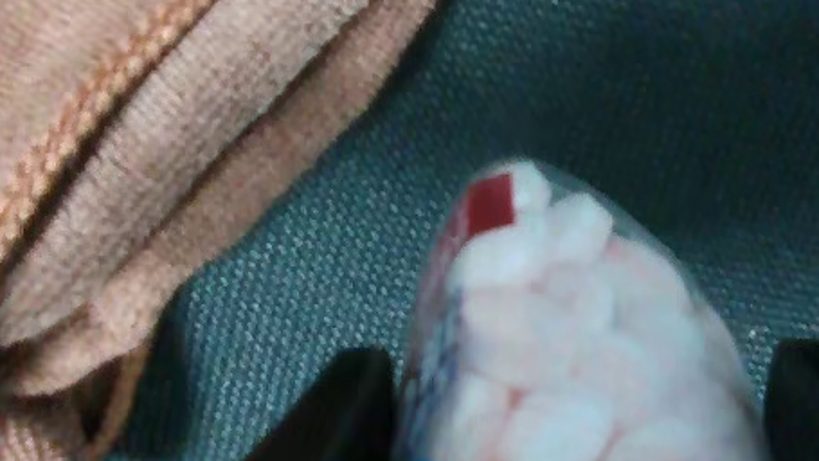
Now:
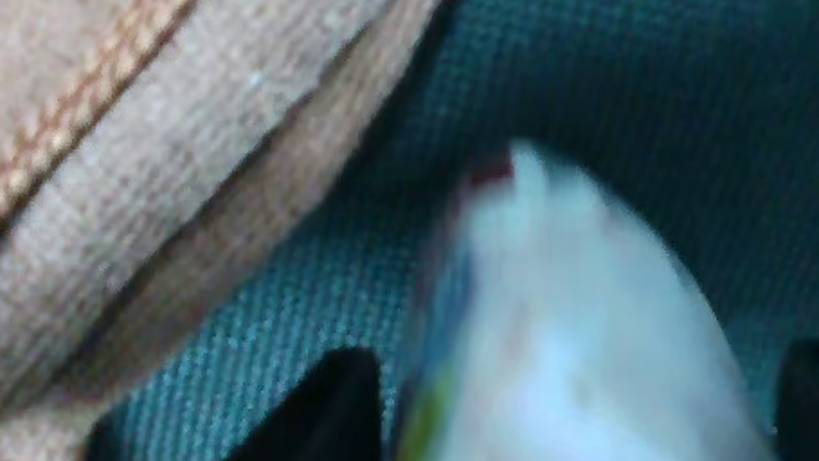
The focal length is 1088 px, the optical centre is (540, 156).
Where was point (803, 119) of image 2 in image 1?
[769, 58]
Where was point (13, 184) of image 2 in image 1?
[130, 67]
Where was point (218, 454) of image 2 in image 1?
[268, 351]
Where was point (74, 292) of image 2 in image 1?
[173, 162]
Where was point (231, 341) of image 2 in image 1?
[280, 247]
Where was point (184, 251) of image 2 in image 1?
[255, 142]
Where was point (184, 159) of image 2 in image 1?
[263, 57]
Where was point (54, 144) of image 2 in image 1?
[164, 37]
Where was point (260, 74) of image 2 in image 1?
out of view
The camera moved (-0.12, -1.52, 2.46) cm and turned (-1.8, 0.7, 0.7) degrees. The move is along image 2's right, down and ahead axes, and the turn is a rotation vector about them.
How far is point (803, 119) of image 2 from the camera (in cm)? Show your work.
In image 1: (769, 58)
Lens distortion: small
With the camera's turn undone = (769, 58) rotated by (1.8, -0.7, -0.7) degrees = (754, 21)
Disparity in y = 21 - 119 = -98 px
Pixels from centre = 21 - 156 = -135 px
Depth = (focal length * move down - pixels from centre * move ahead) / disparity = (1088 * (-1.52) - (-135) * 2.46) / (-98) = (-1653.76 - (-332.1)) / (-98) = -1321.66 / (-98) = 13.5 cm
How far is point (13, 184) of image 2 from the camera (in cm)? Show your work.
In image 1: (130, 67)
Lens distortion: small
With the camera's turn undone = (130, 67) rotated by (1.8, -0.7, -0.7) degrees = (112, 37)
Disparity in y = 37 - 184 = -147 px
Pixels from centre = 37 - 156 = -119 px
Depth = (focal length * move down - pixels from centre * move ahead) / disparity = (1088 * (-1.52) - (-119) * 2.46) / (-147) = (-1653.76 - (-292.74)) / (-147) = -1361.02 / (-147) = 9.3 cm
